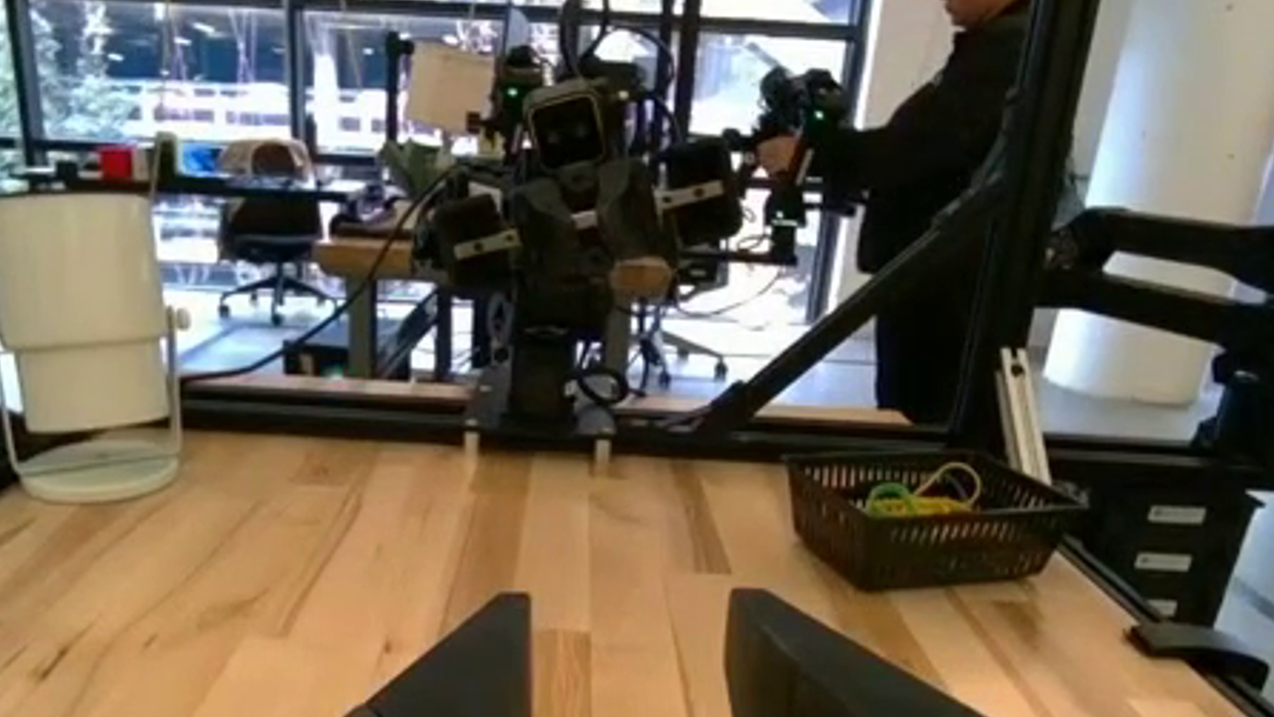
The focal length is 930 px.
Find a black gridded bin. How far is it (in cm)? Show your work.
Position in the image: (978, 547)
Endpoints: (794, 524), (1079, 516)
Size in pixels = √((1079 − 794)² + (524 − 516)²) = 285 px
Real size ≈ 17.3 cm
Distance = focal length × real size ÷ size in pixels = 930 × 17.3 ÷ 285 = 56.5 cm
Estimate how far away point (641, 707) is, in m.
0.430
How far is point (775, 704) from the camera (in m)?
0.090
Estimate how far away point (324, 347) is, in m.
2.796
